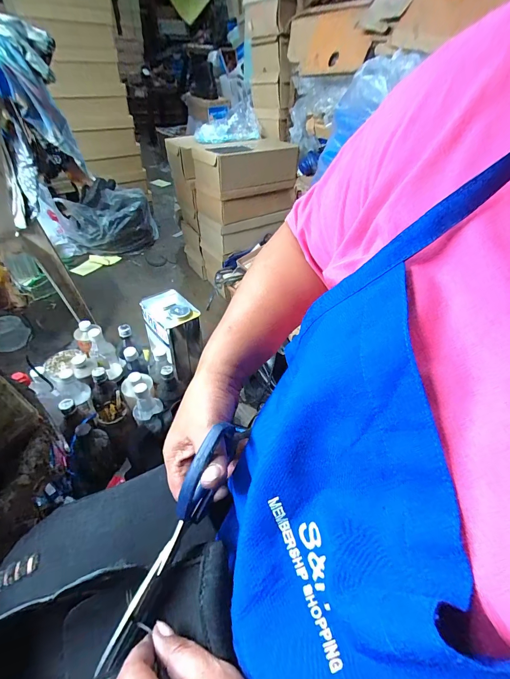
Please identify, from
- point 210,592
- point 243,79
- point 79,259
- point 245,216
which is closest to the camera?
point 210,592

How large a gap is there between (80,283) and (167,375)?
73.6cm

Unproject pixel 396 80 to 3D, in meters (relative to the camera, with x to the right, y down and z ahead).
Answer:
(0.301, -0.550, 0.704)

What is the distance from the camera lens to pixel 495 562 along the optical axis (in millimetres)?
122

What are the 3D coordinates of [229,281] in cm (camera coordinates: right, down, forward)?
(-8.7, -19.6, 112.6)

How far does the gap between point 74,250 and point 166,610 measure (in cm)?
156.5

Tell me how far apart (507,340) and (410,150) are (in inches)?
4.69

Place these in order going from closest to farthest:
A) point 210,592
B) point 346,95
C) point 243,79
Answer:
point 210,592
point 346,95
point 243,79

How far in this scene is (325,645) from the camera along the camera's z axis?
6.50 inches

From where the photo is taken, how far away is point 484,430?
0.135 meters

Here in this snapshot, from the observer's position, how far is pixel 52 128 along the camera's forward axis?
2.364 feet

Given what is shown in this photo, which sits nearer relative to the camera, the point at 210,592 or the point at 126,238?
the point at 210,592

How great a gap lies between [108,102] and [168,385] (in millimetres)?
1453

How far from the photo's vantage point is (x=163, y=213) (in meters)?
2.057

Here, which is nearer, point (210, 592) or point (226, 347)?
point (210, 592)

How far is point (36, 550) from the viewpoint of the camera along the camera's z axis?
285 mm

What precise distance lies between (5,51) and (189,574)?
898mm

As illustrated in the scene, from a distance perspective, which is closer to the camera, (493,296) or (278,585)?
(493,296)

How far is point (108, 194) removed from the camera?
1.482 meters

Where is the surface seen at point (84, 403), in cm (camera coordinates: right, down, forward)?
(-41.1, 15.4, 80.0)

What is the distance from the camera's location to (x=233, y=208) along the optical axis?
1.084 metres

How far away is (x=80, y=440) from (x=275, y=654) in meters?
0.609

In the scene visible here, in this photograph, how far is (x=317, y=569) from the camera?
17.9 cm
